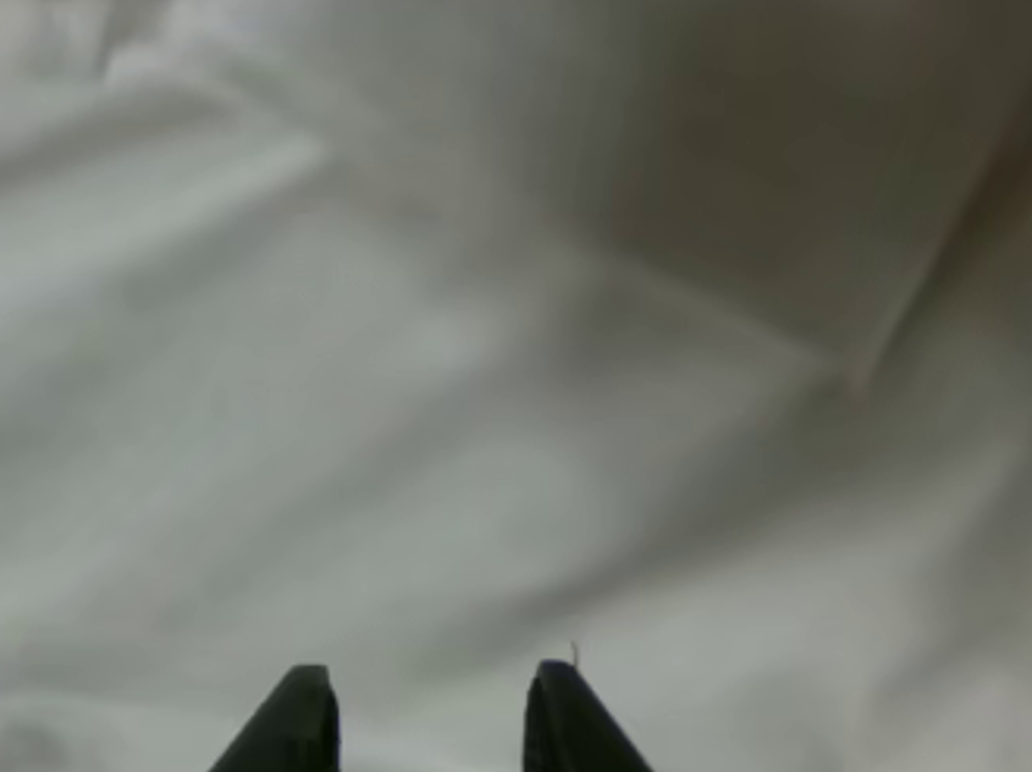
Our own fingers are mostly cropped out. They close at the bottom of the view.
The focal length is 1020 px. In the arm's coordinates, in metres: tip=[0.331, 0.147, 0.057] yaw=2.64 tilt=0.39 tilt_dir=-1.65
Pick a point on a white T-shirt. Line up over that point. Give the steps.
White T-shirt: pixel (14, 406)
Spot straight below the gripper: (506, 559)
Offset right in the image: about -0.085 m
Offset up in the image: about 0.022 m
Image right, in the arm's axes = (cos(yaw), sin(yaw)) = (cos(2.64), sin(2.64)) = (-0.877, 0.481)
Image up, in the arm's axes = (-sin(yaw), cos(yaw)) = (-0.481, -0.877)
Move = offset right * image right + offset up * image up = -0.085 * (-0.877, 0.481) + 0.022 * (-0.481, -0.877) = (0.064, -0.060) m
New position = tip + move = (0.331, 0.147) + (0.064, -0.060) = (0.395, 0.087) m
Length of the move = sqrt(0.064^2 + (-0.060)^2) = 0.088 m
Already lined up (within 0.02 m)? 0.088 >= 0.02, so no
